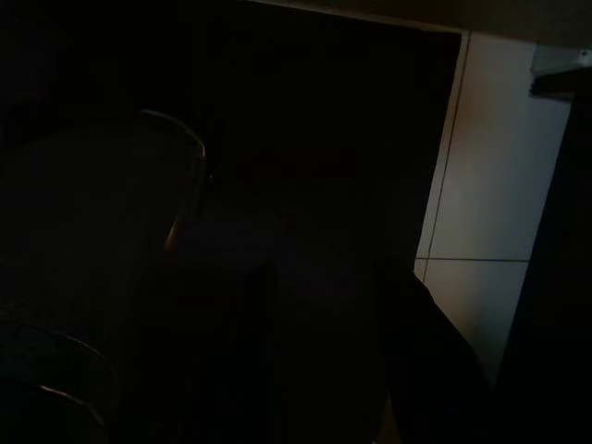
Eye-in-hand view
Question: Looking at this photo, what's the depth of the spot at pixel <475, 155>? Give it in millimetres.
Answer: It's about 638 mm away.

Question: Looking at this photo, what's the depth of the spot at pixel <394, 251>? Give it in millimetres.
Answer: It's about 633 mm away.

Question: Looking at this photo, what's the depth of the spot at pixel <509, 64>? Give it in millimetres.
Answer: It's about 611 mm away.

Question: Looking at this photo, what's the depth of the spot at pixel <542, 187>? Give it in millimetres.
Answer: It's about 679 mm away.

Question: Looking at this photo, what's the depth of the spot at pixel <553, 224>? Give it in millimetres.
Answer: It's about 674 mm away.

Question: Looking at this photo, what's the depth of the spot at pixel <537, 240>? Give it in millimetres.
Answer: It's about 701 mm away.

